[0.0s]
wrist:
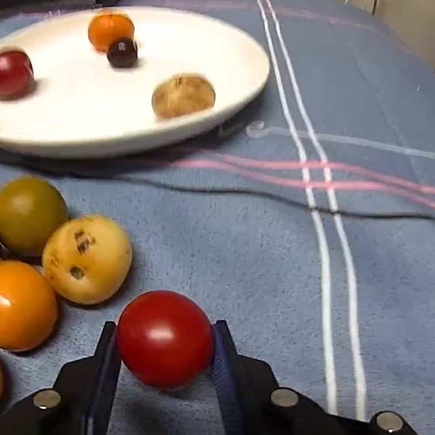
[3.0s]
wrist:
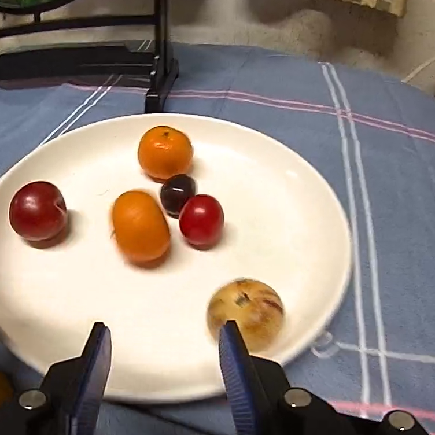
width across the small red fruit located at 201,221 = 29 millimetres
